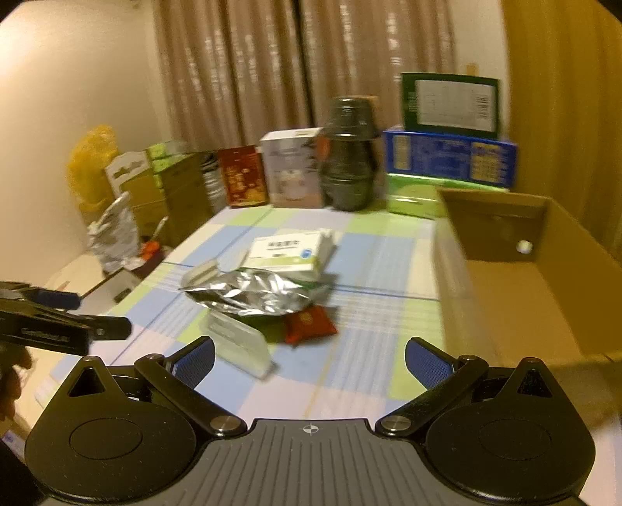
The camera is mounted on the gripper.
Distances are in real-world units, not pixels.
- Let me check the distance from the spot at pixel [313, 276] to the spot at pixel [161, 258].
- 98.2 centimetres
- When you look at this photo, can you tell me which of the two, the spot at pixel [408, 200] or the spot at pixel [161, 258], is positioned farther away from the camera that took it?
- The spot at pixel [161, 258]
- What depth does the camera see the spot at pixel [313, 276] at?
- 39.3 centimetres
- what's the real distance the spot at pixel [224, 311] to the spot at pixel [408, 200]
- 45.2 centimetres
- Along the camera's viewing axis, how much farther is the spot at pixel [282, 80] than the spot at pixel [186, 338]?
- 100.1 centimetres
- Camera-to-spot at pixel [224, 311] range?
- 34.6 centimetres
